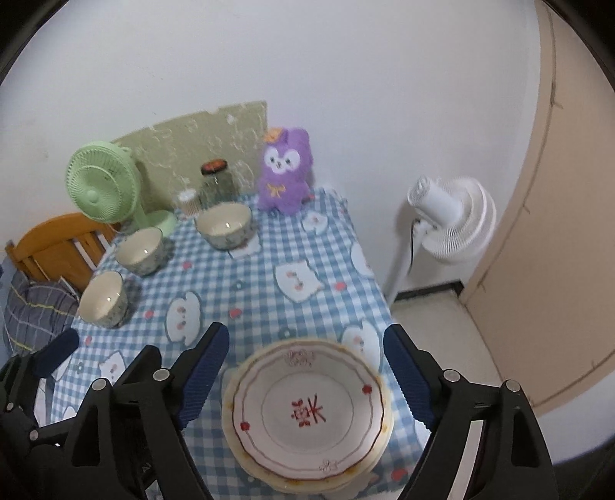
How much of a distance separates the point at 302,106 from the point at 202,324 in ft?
1.830

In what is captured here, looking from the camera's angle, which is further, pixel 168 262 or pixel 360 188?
pixel 360 188

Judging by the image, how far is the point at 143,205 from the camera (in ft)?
2.011

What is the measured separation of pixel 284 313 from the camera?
1.287 feet

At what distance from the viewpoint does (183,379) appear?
6.9 cm

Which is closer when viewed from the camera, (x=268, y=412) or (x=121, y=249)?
(x=268, y=412)

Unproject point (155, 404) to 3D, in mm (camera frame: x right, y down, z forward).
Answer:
(-49, 46, 55)

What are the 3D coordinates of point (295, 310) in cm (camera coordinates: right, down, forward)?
(-1.9, 7.8, 39.6)

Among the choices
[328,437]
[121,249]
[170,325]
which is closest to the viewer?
[328,437]

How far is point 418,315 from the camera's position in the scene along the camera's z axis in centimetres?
119.1

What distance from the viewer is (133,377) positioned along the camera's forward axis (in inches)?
3.40

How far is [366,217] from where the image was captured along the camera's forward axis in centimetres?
80.3

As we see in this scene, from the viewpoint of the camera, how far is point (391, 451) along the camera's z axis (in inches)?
8.91

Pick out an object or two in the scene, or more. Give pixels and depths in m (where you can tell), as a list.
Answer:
- small cup (188, 202): 0.572 m
- green fan (103, 189)
- jar (215, 182): 0.536 m
- wooden chair (53, 246)
- purple plush toy (284, 173): 0.537 m
- beige door (557, 230)

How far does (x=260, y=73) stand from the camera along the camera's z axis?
431 millimetres

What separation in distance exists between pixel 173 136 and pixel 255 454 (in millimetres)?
701

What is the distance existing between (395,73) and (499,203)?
0.821 meters

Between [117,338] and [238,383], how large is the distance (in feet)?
0.976
